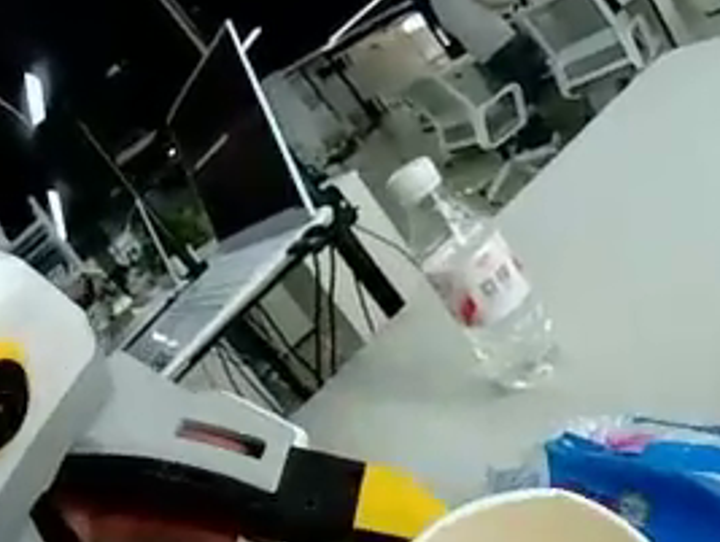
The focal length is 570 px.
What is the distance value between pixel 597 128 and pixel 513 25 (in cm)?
296.7

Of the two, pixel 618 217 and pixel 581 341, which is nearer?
pixel 581 341

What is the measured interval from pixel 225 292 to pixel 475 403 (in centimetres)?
31.5

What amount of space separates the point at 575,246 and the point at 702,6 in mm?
5422

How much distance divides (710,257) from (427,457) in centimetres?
26.7

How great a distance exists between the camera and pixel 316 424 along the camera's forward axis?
551 millimetres

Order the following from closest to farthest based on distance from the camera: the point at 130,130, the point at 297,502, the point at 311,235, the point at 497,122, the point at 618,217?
the point at 297,502 → the point at 618,217 → the point at 311,235 → the point at 497,122 → the point at 130,130

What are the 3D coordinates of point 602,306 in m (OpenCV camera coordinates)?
(0.192, 0.023, 0.423)

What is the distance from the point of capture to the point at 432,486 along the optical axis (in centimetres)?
36.3

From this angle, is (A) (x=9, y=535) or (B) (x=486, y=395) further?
(B) (x=486, y=395)

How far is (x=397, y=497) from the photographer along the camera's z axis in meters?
0.146

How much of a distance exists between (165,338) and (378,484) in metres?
0.556

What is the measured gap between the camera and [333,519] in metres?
0.140

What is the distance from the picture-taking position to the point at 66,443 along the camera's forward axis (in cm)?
13.1

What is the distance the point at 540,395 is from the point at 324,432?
23.0 cm

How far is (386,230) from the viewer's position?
2.205 meters

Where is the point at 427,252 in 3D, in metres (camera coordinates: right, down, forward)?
(0.044, -0.013, 0.376)

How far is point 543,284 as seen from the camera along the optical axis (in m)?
0.511

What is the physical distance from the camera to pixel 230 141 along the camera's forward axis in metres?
0.697

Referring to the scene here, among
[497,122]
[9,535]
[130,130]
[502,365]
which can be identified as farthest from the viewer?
[130,130]

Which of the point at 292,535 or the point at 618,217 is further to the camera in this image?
the point at 618,217

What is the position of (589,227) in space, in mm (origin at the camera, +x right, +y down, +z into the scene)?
(235, -50, 555)

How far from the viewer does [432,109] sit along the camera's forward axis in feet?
10.776
